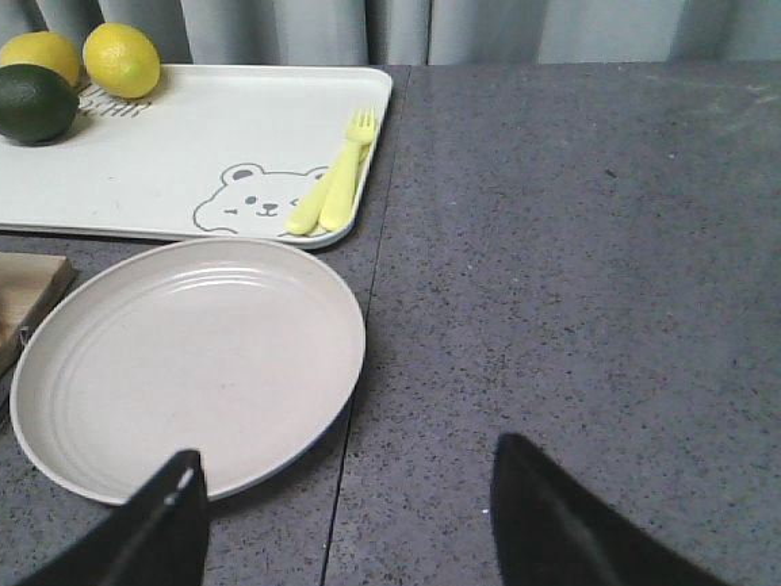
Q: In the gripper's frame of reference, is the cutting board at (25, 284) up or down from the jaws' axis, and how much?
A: Down 0.071 meters.
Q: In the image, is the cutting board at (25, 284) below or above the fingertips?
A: Above.
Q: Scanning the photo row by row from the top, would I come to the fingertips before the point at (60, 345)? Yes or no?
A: No.
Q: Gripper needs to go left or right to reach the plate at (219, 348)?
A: Left.
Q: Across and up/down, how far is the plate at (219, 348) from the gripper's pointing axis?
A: Left 0.077 meters; down 0.093 meters.
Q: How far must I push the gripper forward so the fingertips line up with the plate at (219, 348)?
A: Approximately 0.274 meters.
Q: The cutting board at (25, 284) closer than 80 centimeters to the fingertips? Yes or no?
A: Yes.
